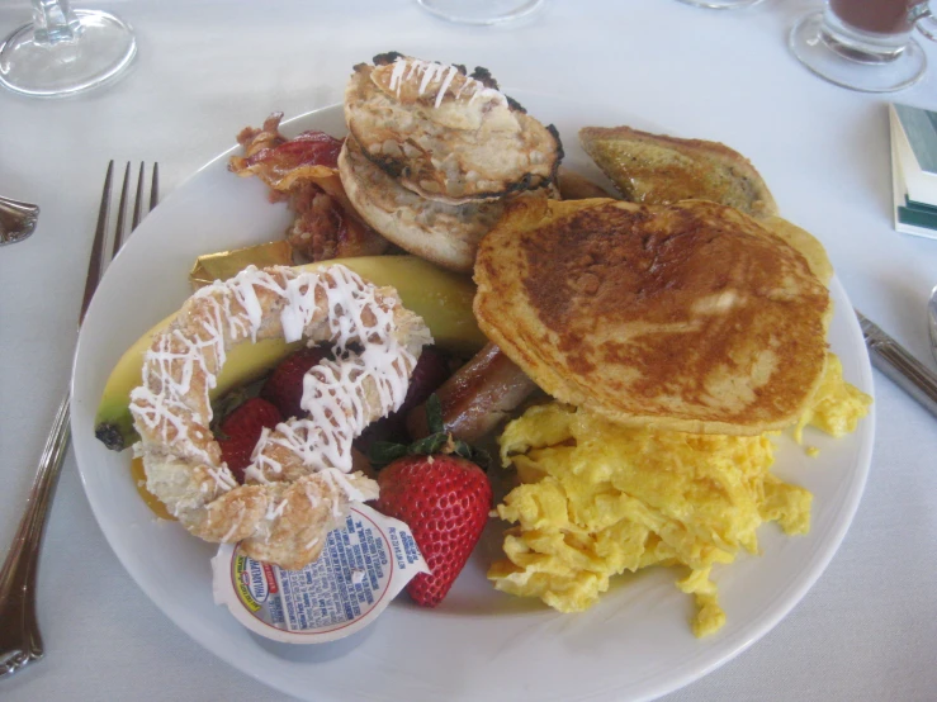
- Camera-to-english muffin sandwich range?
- ~329 mm.
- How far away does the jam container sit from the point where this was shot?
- ~272 mm.
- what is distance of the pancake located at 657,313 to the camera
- ~305 mm.
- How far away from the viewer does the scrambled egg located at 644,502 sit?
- ~303 mm.
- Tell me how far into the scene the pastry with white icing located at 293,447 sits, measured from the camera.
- ~278 mm.
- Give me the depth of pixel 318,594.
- ~270 mm.
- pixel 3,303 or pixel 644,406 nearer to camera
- Pixel 644,406.
